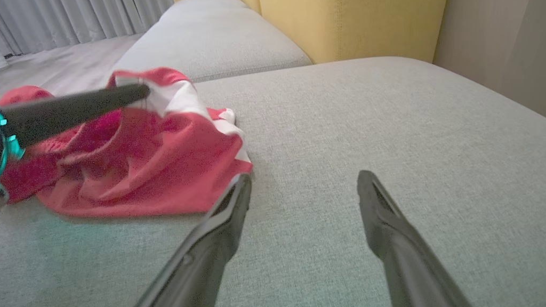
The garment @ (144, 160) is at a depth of 22 cm.
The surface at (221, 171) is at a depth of 22 cm.
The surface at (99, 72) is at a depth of 211 cm.
